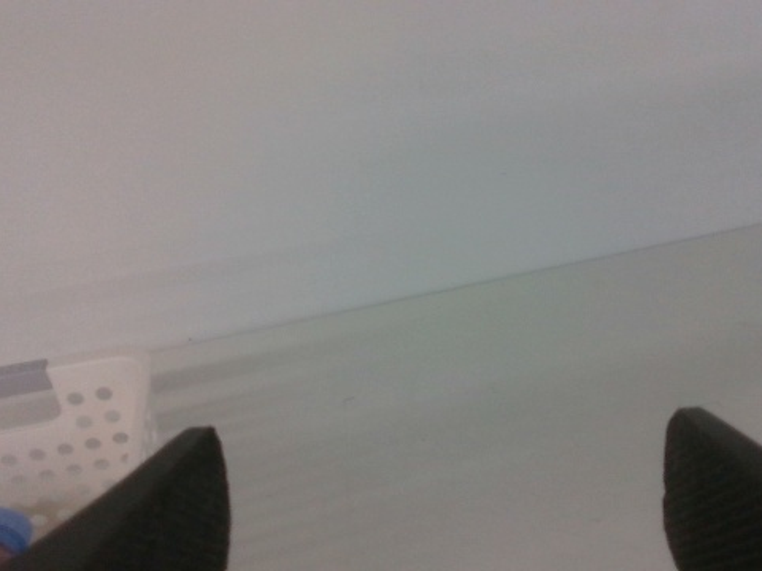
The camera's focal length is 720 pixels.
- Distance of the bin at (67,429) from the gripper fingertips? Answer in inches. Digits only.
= 14.5
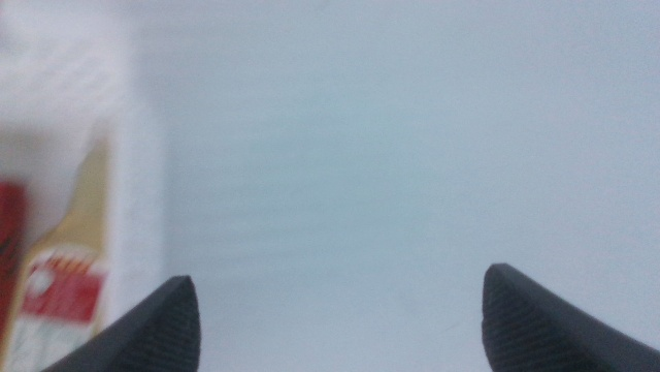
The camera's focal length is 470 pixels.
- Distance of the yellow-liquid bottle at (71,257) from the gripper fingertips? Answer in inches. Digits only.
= 7.9
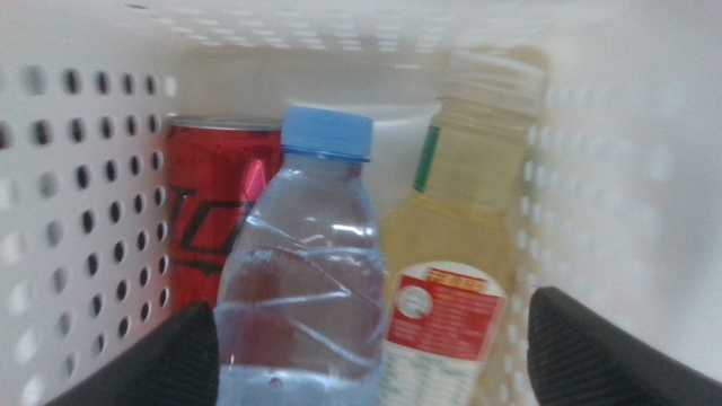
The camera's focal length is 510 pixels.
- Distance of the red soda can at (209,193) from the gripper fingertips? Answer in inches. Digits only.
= 5.4
